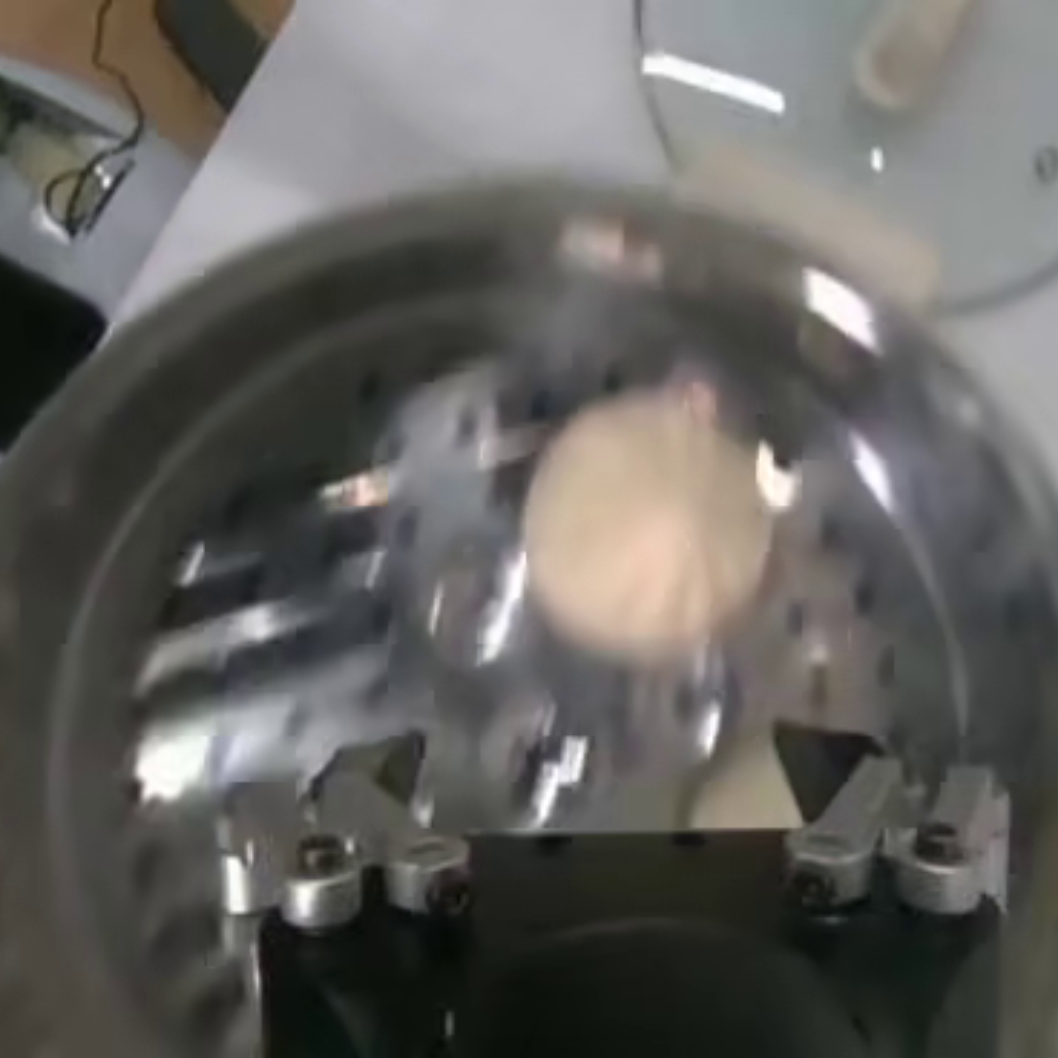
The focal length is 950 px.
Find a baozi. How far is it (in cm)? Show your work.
Pixel: (639, 530)
Edge pixels: (602, 404), (686, 655)
Size in pixels = √((686 − 602)² + (655 − 404)²) = 265 px
Actual size ≈ 7.7 cm
Distance from the camera = focal length × actual size / size in pixels = 950 × 7.7 / 265 = 27.6 cm
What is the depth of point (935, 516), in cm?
26.8
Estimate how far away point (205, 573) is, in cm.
28.4
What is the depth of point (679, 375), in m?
0.279
